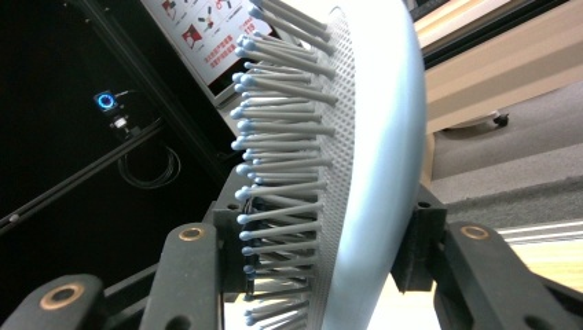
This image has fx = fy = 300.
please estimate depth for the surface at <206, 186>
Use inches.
approx. 59in
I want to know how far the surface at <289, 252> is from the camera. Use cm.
approx. 8cm
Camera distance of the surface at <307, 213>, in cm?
approx. 8cm
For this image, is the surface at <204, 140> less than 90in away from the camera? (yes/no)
yes
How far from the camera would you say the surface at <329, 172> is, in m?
approx. 0.08m
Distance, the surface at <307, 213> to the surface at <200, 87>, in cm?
approx. 139cm
